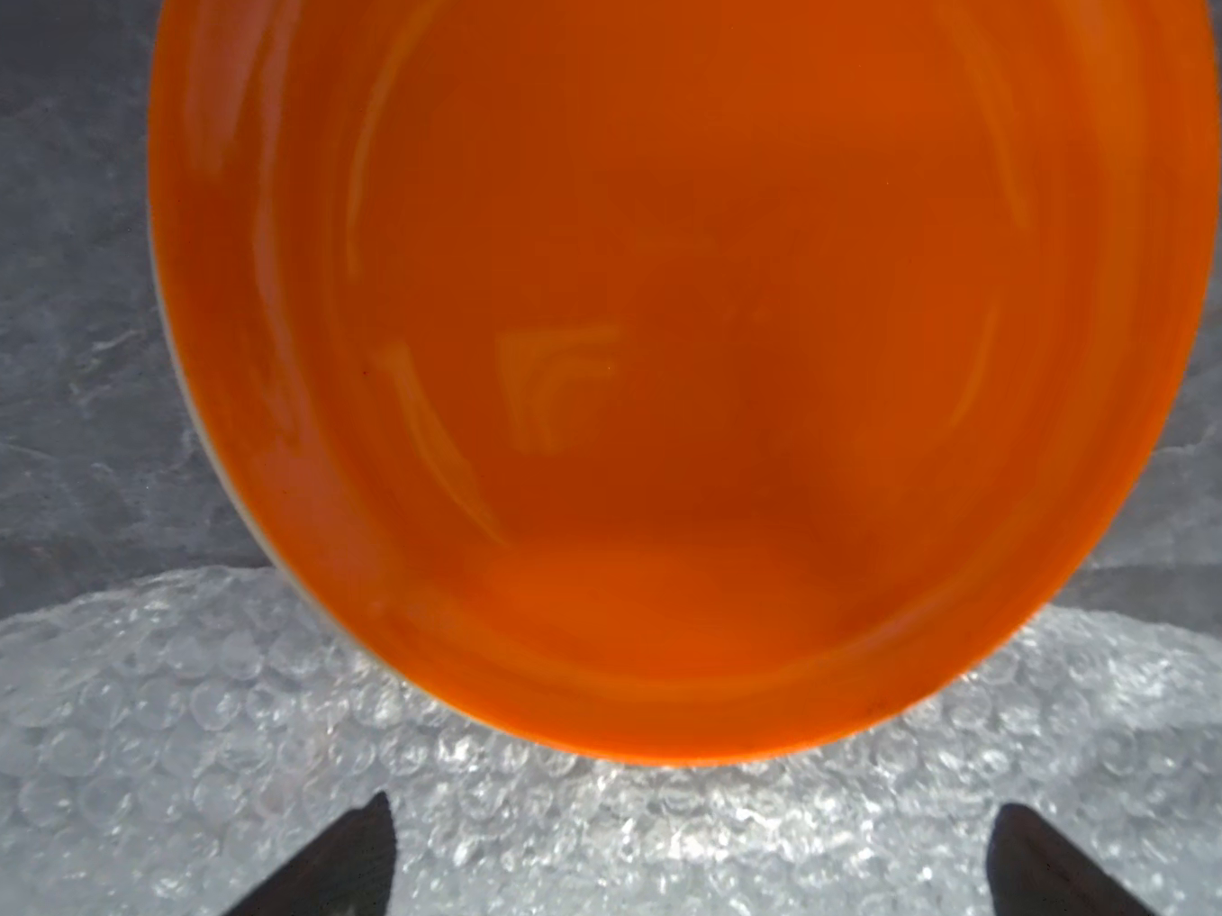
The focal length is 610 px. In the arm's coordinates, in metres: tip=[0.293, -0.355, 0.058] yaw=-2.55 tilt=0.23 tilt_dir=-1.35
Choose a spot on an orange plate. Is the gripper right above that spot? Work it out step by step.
Orange plate: pixel (689, 341)
Where the gripper would land: (658, 774)
Offset right in the picture ~ 0.008 m
Offset up in the picture ~ 0.071 m
Picture right, in the arm's axes = (cos(yaw), sin(yaw)) = (cos(-2.55), sin(-2.55)) = (-0.830, -0.558)
Picture up, in the arm's axes = (-sin(yaw), cos(yaw)) = (0.558, -0.830)
Move = offset right * picture right + offset up * picture up = 0.008 * (-0.830, -0.558) + 0.071 * (0.558, -0.830) = (0.033, -0.063) m
Target = tip + move = (0.293, -0.355) + (0.033, -0.063) = (0.326, -0.418) m
Length of the move = sqrt(0.033**2 + (-0.063)**2) = 0.071 m
Lined up (within 0.02 m)? 0.071 >= 0.02, so no
